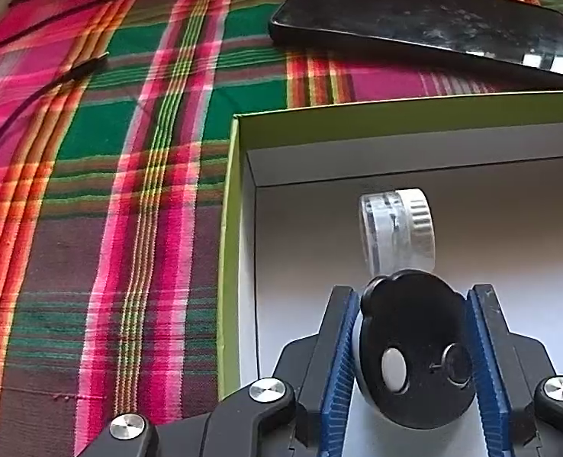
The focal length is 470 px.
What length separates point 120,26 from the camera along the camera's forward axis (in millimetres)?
277

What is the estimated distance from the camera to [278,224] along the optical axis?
167mm

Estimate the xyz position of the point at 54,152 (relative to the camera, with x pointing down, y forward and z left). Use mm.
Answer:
(-33, 210, 113)

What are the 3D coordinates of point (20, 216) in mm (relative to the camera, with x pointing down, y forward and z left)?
(-2, 191, 120)

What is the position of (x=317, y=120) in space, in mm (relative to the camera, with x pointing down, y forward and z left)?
(-35, 151, -11)

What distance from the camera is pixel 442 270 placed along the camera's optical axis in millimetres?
146

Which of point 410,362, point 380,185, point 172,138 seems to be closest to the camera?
point 410,362

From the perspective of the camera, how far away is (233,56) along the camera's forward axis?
0.234 meters

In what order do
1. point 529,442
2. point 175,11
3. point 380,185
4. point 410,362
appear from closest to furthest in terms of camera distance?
1. point 529,442
2. point 410,362
3. point 380,185
4. point 175,11

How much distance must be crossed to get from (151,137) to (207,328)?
0.317 ft

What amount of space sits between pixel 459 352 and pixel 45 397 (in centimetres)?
13.6

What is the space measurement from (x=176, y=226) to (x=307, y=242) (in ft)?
0.167

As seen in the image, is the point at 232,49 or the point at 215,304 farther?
the point at 232,49

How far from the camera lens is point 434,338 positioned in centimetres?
11.2

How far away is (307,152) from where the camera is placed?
0.163m

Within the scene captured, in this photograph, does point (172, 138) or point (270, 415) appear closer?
point (270, 415)

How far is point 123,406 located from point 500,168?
16.0 centimetres

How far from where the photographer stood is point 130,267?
0.551 feet

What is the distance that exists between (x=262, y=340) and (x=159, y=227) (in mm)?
62

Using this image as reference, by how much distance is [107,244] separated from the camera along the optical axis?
0.576 ft

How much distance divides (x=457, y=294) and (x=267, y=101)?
0.129m

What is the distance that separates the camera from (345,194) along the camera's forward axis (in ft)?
0.556

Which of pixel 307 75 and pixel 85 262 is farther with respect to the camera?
pixel 307 75
